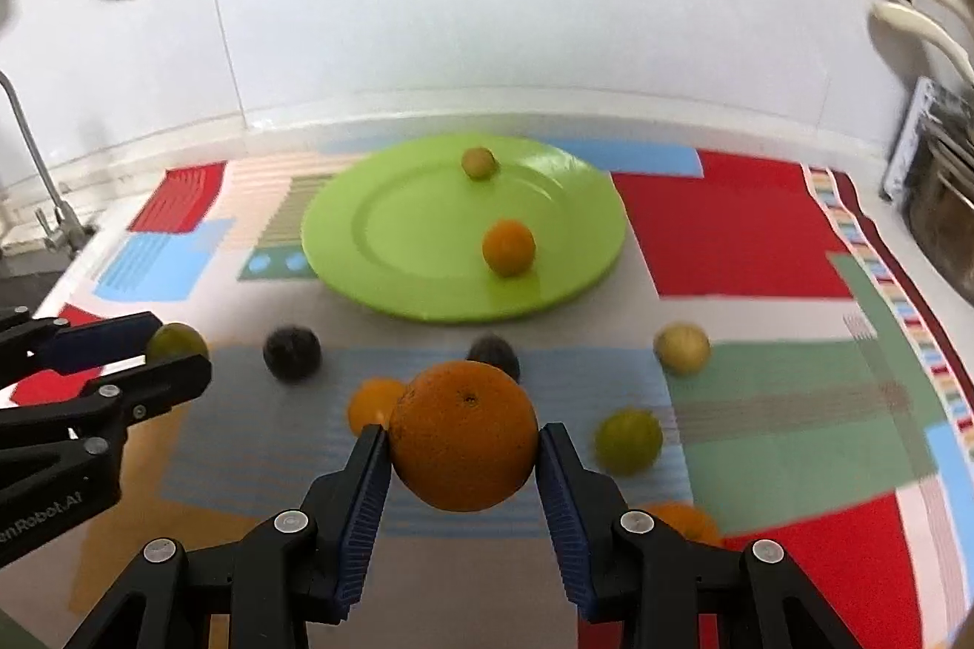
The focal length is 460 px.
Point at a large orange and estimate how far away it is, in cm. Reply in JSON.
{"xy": [464, 438], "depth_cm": 10.5}
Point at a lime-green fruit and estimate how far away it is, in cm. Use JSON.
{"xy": [627, 439], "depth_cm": 17.0}
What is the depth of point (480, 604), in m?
0.146
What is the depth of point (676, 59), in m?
0.322
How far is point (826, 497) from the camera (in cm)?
15.5
